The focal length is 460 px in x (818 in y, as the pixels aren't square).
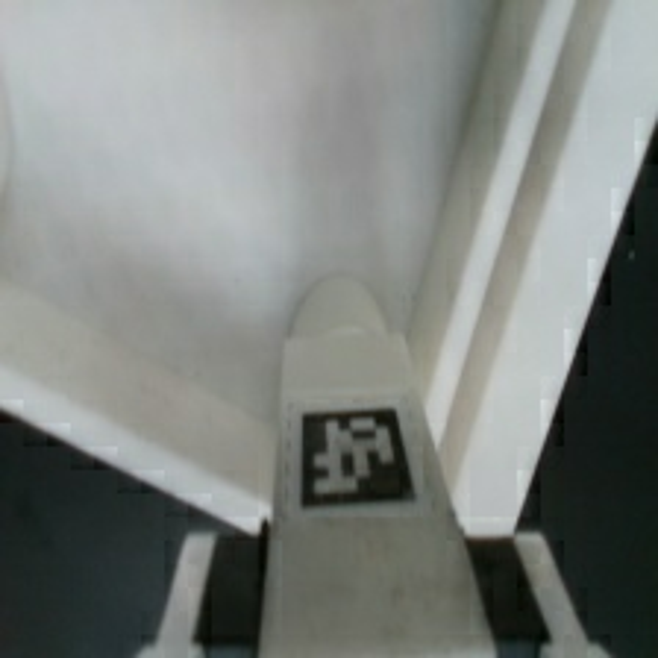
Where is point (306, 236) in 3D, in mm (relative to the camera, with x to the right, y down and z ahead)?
(-8, -15, 139)

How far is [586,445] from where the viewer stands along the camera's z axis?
0.16 m

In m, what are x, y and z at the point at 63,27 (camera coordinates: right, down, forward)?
(-0.070, -0.043, 0.120)

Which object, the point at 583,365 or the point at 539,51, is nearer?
the point at 539,51

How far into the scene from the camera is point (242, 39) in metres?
0.13

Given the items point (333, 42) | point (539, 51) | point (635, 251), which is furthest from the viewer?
point (635, 251)

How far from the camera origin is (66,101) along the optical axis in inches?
4.89

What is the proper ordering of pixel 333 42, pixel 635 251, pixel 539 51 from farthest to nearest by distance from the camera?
pixel 635 251, pixel 333 42, pixel 539 51

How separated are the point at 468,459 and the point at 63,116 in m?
0.12

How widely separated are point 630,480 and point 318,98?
0.14 m

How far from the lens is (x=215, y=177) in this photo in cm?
13.3

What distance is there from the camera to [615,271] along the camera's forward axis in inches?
5.94

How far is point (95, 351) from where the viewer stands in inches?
5.27

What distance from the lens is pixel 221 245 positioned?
0.451ft

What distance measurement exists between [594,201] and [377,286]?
59 millimetres

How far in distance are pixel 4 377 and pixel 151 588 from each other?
6.9cm

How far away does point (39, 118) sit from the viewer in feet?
0.41

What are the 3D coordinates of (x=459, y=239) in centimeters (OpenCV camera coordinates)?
(3.4, -1.3, 12.4)

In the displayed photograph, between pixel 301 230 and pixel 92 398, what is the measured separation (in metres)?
0.06

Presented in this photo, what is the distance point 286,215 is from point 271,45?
0.03 meters

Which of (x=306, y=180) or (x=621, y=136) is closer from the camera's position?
(x=621, y=136)

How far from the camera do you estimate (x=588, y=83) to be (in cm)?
11.2
